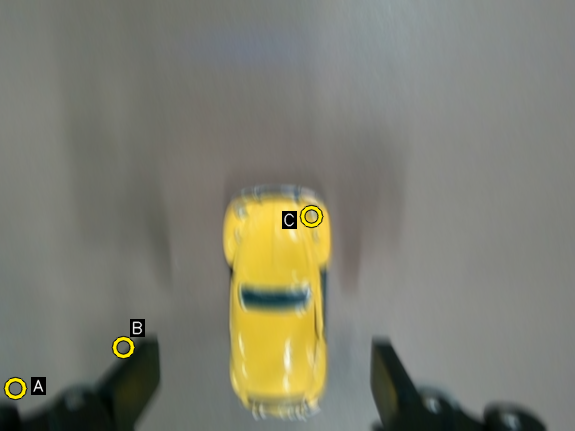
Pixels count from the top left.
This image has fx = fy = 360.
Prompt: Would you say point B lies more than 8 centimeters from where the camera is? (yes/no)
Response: Yes

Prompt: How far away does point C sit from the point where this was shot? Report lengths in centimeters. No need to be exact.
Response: Point C sits about 15 centimeters away.

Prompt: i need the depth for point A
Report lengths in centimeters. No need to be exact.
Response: 19 centimeters or so.

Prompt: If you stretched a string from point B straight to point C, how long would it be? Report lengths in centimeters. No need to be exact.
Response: roughly 12 centimeters

